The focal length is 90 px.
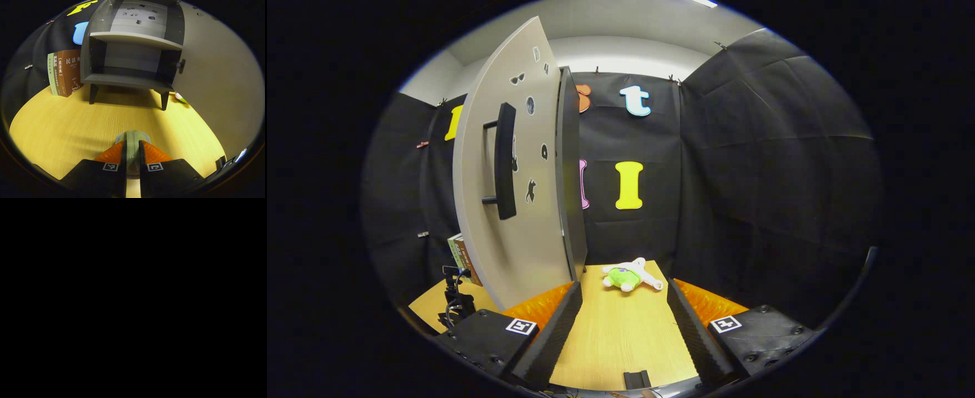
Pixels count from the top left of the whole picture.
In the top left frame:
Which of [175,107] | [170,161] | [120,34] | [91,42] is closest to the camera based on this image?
[170,161]

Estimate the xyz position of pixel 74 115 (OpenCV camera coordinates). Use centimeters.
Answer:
(-22.0, 6.9, 27.5)

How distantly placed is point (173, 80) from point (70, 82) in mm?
471

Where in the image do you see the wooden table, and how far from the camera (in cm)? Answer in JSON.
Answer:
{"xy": [67, 124], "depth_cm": 23.2}

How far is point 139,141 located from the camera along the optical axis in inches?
5.19

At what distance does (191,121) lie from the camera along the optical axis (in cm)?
33.4

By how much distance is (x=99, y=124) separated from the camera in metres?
0.267

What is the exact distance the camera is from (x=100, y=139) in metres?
0.218

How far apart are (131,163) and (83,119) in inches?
9.92

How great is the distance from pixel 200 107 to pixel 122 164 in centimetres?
21.3

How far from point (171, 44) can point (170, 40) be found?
0.686 feet

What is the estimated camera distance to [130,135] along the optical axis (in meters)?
0.145

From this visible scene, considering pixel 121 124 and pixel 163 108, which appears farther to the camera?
pixel 163 108

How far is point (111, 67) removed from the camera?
0.455 metres

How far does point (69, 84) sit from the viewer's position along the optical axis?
0.360 meters

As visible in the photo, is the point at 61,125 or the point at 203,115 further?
the point at 61,125

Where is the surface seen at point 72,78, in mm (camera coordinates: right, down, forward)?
(-308, -119, 370)

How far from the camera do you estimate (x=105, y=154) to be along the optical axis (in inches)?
3.52

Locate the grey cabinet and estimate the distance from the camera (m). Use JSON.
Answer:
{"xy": [128, 79], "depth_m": 0.316}
